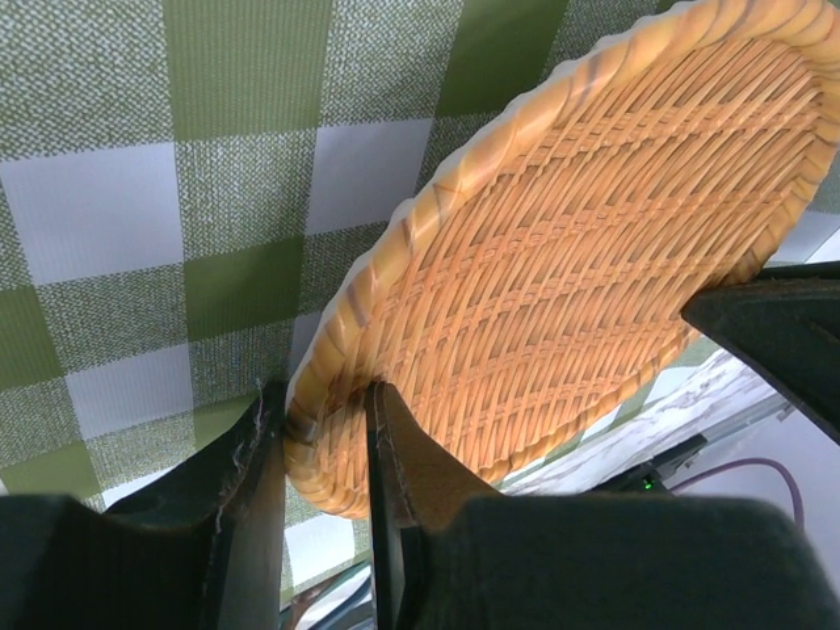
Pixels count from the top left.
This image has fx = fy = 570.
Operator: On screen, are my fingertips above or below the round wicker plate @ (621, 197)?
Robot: In the picture, the fingertips are below the round wicker plate @ (621, 197).
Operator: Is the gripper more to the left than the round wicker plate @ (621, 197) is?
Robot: Yes.
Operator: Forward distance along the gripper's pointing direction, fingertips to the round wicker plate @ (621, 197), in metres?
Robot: Approx. 0.033 metres.
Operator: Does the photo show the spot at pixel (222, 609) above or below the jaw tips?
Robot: In the photo, the spot at pixel (222, 609) is below the jaw tips.
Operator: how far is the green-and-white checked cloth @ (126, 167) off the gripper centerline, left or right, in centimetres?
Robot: From here, 3.0 centimetres to the left.
